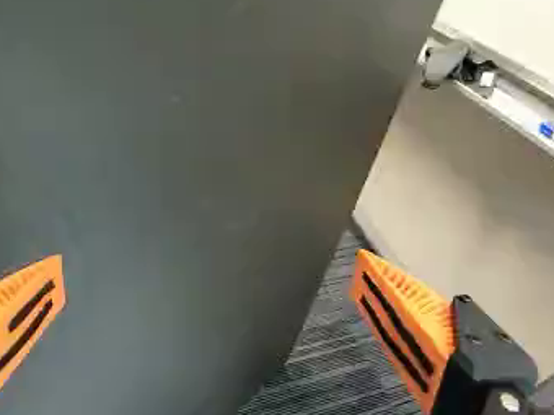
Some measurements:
Query: Distance of the point at (395, 183) from the lens?
Result: 129.3 cm
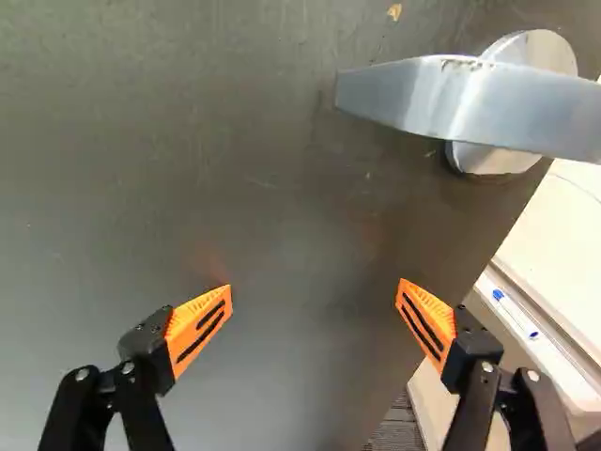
Query: Distance of the point at (160, 439) from the lens?
Result: 7.7 cm
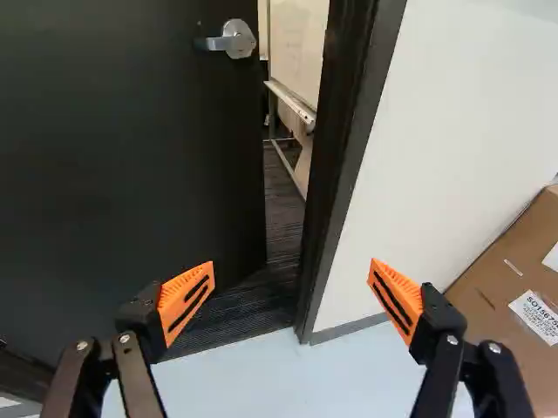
Query: Distance of the whiteboard @ (300, 51) from the lens?
Result: 121.6 cm
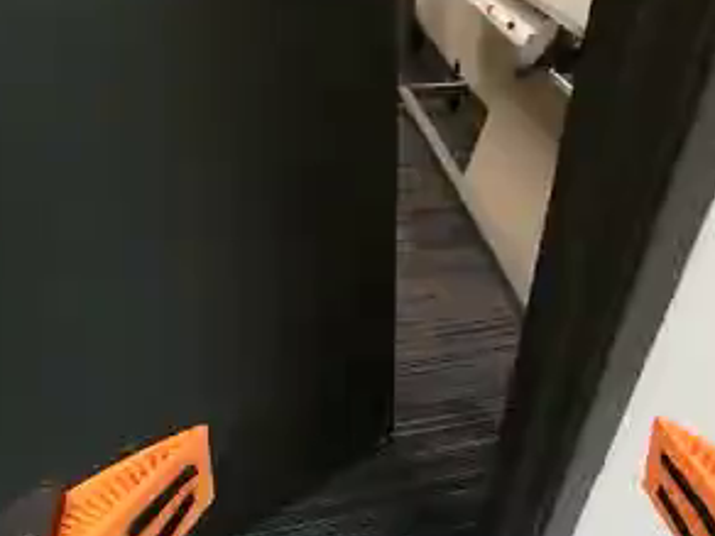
Query: Distance of the point at (18, 67) from the lens?
Result: 52.8 cm
